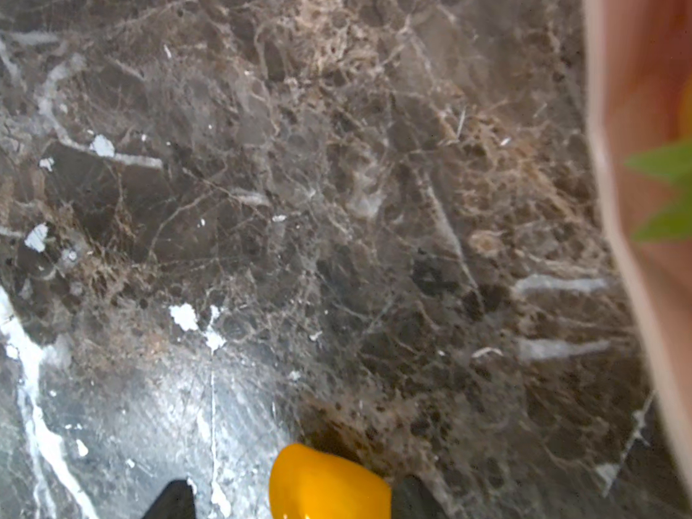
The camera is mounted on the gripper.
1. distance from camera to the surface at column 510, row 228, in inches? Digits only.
5.0
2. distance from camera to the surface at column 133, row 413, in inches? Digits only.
5.2
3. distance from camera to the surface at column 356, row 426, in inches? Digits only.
5.0
